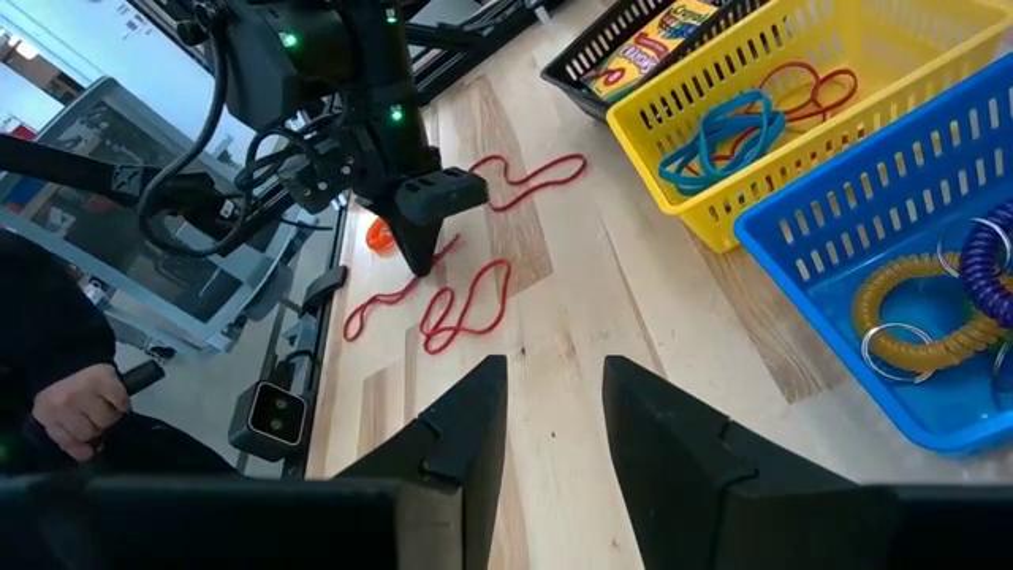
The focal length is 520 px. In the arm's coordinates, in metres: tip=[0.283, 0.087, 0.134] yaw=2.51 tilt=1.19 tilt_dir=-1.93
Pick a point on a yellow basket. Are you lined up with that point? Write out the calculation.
Yellow basket: pixel (912, 45)
Where the gripper would land if lowered straight down: (750, 550)
Error right in the image ~ 0.151 m
Error up in the image ~ 0.203 m
Image right, in the arm's axes = (cos(yaw), sin(yaw)) = (cos(2.51), sin(2.51)) = (-0.807, 0.590)
Image up, in the arm's axes = (-sin(yaw), cos(yaw)) = (-0.590, -0.807)
Move = error right * image right + error up * image up = 0.151 * (-0.807, 0.590) + 0.203 * (-0.590, -0.807) = (-0.242, -0.075) m
Target = tip + move = (0.283, 0.087) + (-0.242, -0.075) = (0.041, 0.012) m
Length of the move = sqrt((-0.242)**2 + (-0.075)**2) = 0.253 m
Lined up (within 0.02 m)? 0.253 >= 0.02, so no
